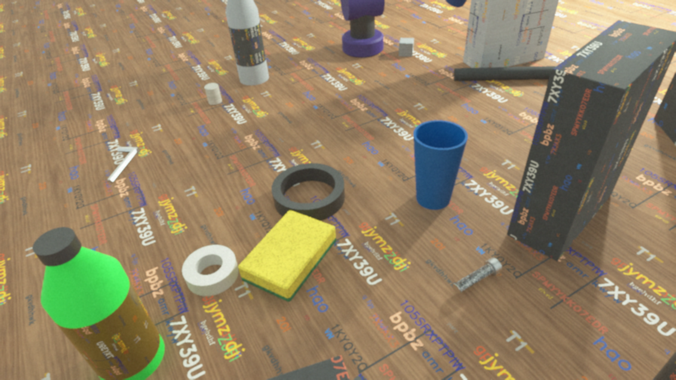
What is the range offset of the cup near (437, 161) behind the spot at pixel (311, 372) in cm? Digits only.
23.9

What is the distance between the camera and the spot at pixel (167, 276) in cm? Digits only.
53.9

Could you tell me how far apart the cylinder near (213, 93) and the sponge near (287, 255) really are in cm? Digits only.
44.5

